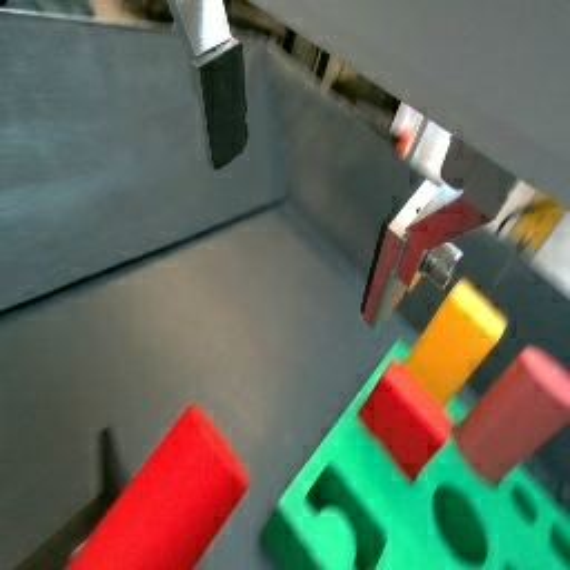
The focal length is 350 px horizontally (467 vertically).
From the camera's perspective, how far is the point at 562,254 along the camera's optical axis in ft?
1.575

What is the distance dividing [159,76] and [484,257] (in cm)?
46.4

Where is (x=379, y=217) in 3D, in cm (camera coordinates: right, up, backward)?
(15.4, 7.7, -52.8)

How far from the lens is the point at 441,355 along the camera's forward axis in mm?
333

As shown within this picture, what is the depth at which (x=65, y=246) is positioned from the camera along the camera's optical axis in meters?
0.357

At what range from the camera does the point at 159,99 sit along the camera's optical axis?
0.449m

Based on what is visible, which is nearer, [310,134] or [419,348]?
[419,348]

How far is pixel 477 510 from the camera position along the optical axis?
316mm

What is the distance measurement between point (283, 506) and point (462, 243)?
0.364 m

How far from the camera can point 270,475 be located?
324 mm

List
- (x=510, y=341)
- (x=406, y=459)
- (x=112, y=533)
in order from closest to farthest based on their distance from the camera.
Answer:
(x=112, y=533), (x=406, y=459), (x=510, y=341)

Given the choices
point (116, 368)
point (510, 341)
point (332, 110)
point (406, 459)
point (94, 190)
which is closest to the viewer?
point (406, 459)

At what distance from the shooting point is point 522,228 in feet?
1.567

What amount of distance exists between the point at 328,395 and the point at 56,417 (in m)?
0.268

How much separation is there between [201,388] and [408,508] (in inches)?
8.17

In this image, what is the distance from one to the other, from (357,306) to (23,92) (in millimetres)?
440

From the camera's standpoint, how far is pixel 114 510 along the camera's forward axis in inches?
7.10

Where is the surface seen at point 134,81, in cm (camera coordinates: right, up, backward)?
(-17.8, 18.9, -42.7)

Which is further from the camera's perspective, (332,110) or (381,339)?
(332,110)

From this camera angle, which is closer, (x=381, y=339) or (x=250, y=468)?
(x=250, y=468)

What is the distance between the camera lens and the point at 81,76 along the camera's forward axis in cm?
38.2

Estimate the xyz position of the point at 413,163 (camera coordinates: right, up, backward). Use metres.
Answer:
(0.191, 0.130, -0.493)

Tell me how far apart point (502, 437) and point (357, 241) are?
0.297 m
